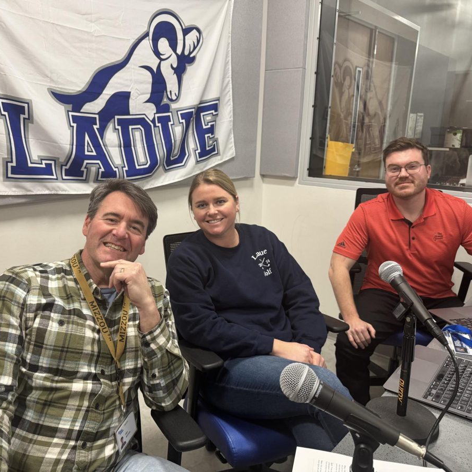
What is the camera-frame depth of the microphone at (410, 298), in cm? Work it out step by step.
Opposite edges: (379, 267), (448, 344)
Real size parallel to the image plane ≈ 24.4 cm
Size in pixels = sqrt((448 - 379)^2 + (344 - 267)^2) = 103 px
Focal length ≈ 410 px
Depth = focal length * real size / size in pixels = 410 * 24.4 / 103 = 97.1 cm
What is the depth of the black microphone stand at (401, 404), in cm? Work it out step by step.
Opposite edges: (415, 316), (374, 413)
Real size parallel to the image plane ≈ 24.7 cm
Size in pixels = sqrt((415 - 374)^2 + (413 - 316)^2) = 105 px
Depth = focal length * real size / size in pixels = 410 * 24.7 / 105 = 96.4 cm
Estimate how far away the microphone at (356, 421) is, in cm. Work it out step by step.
Opposite edges: (290, 364), (445, 471)
Real size parallel to the image plane ≈ 30.9 cm
Size in pixels = sqrt((445 - 290)^2 + (471 - 364)^2) = 188 px
Depth = focal length * real size / size in pixels = 410 * 30.9 / 188 = 67.4 cm
